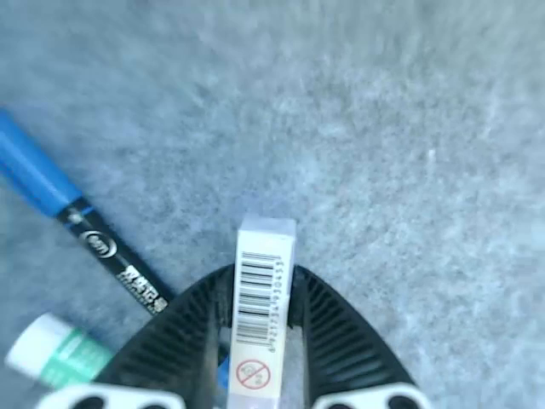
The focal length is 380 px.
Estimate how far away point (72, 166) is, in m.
0.13
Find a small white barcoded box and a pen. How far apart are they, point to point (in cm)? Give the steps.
Small white barcoded box: pixel (261, 300), depth ≈ 11.5 cm
Pen: pixel (60, 192), depth ≈ 12.1 cm
Offset across the image ≈ 7.2 cm
Depth offset = 12.1 - 11.5 = 0.6 cm
Total distance = √(offset across the image² + depth offset²) = √(7.2² + 0.6²) = 7.2 cm
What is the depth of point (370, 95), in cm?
11.7
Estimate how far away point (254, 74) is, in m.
0.12
